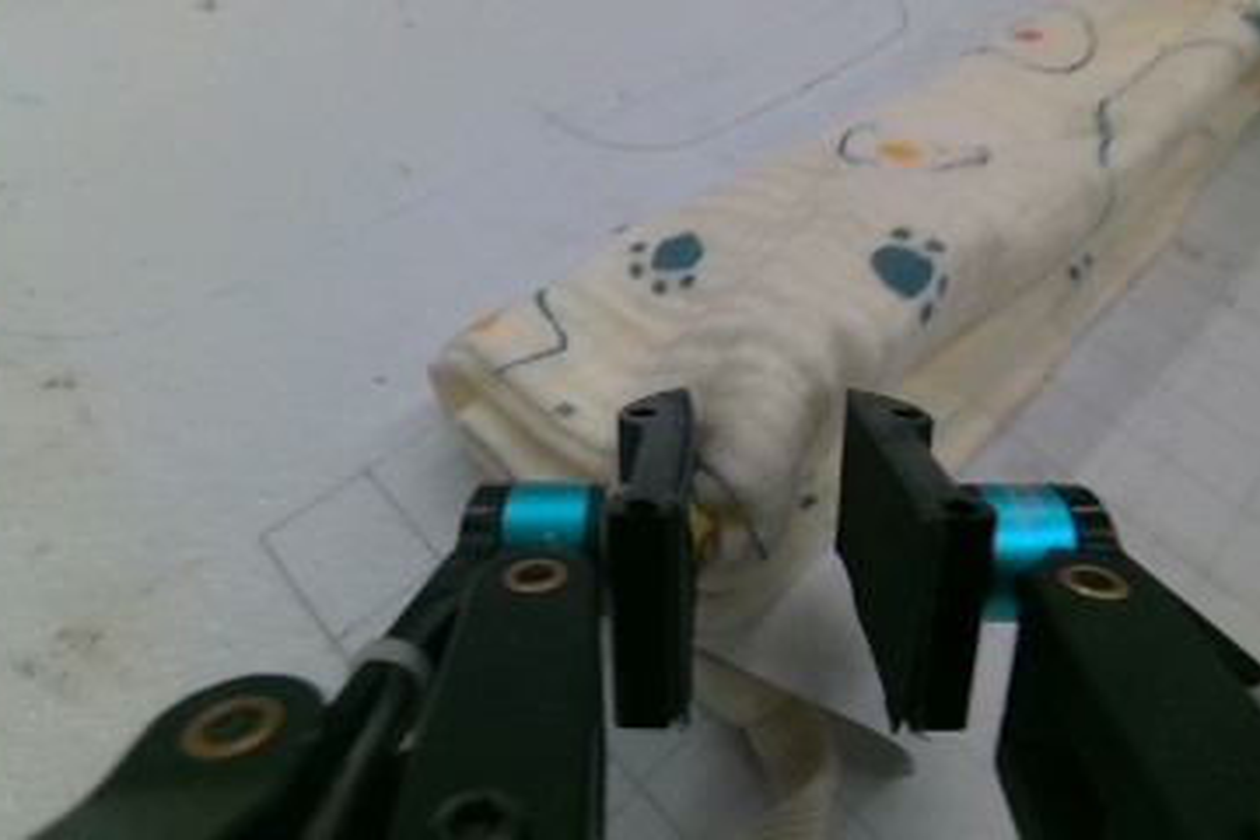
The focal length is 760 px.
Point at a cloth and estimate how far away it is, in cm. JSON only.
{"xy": [901, 264], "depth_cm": 12.6}
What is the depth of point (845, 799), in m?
0.11
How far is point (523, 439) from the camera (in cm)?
10.9
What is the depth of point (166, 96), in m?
0.19
